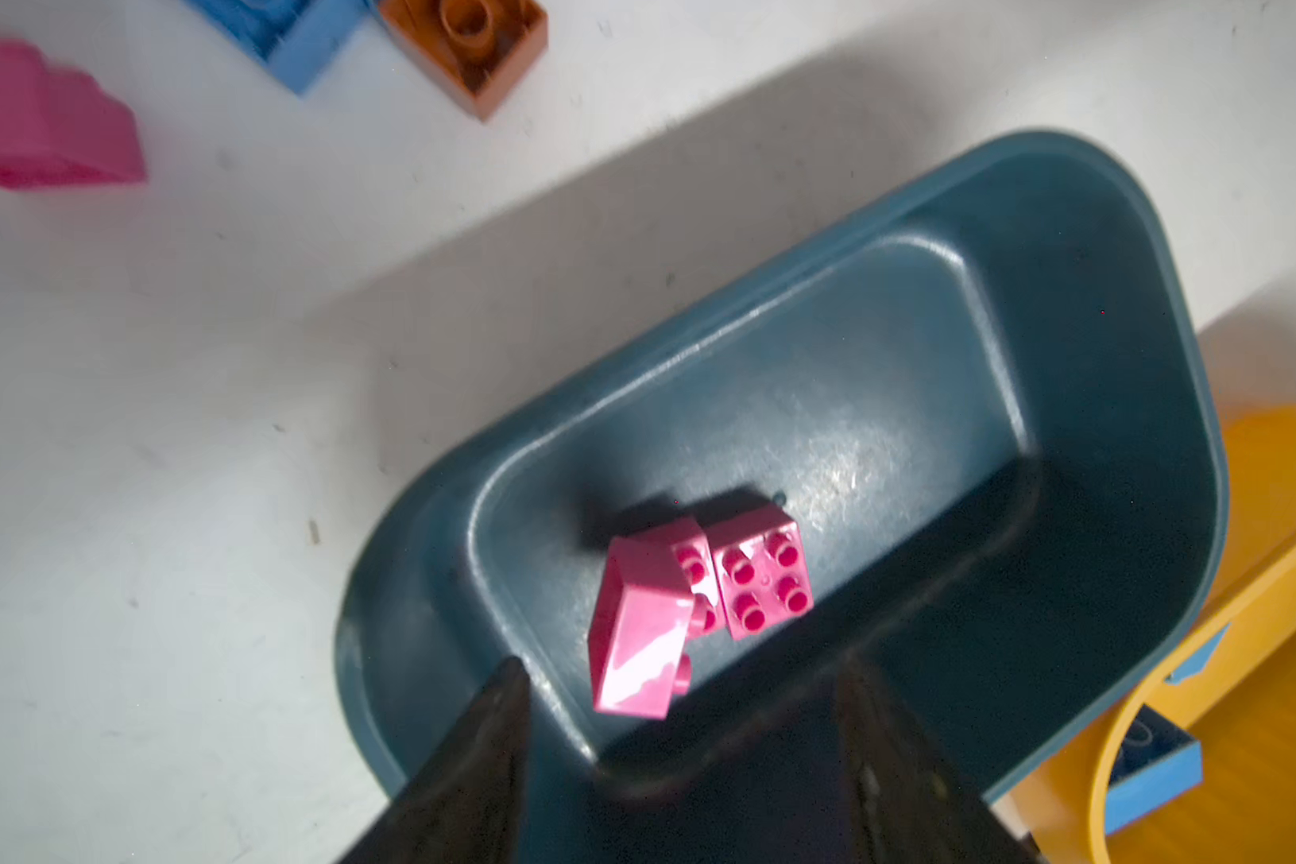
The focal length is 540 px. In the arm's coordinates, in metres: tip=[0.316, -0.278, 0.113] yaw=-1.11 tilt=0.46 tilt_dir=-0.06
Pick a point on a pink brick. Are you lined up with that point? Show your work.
Pink brick: pixel (639, 643)
Where the gripper would land: (633, 570)
Offset right in the picture ≈ 0.000 m
Offset up in the picture ≈ -0.016 m
Picture right, in the arm's axes = (cos(yaw), sin(yaw)) = (cos(-1.11), sin(-1.11)) = (0.445, -0.896)
Picture up, in the arm's axes = (-sin(yaw), cos(yaw)) = (0.896, 0.445)
Move = offset right · picture right + offset up · picture up = 0.000 · (0.445, -0.896) + (-0.016) · (0.896, 0.445) = (-0.014, -0.007) m
Target = tip + move = (0.316, -0.278) + (-0.014, -0.007) = (0.302, -0.285) m
Distance to move = √((-0.014)² + (-0.007)²) = 0.016 m
Lined up (within 0.02 m)? 0.016 < 0.02, so yes
